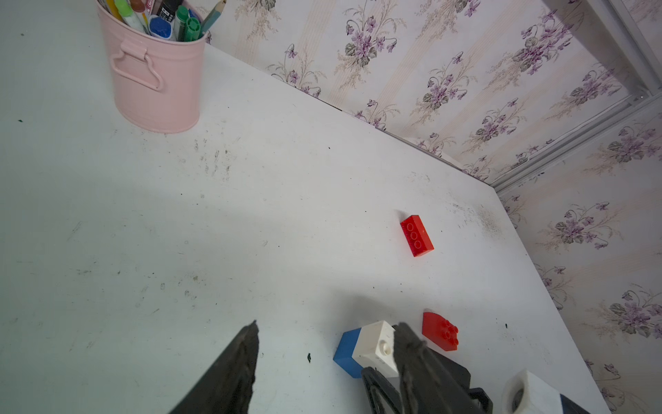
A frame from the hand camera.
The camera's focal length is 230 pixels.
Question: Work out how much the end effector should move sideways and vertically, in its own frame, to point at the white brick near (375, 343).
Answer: Move 0.045 metres right and 0.118 metres down.

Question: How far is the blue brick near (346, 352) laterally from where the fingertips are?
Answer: For the blue brick near (346, 352): 0.020 metres right.

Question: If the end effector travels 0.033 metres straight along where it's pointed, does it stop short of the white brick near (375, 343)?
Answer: Yes.

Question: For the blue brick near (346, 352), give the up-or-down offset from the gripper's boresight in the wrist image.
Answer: That's 0.158 metres down, gripper frame.

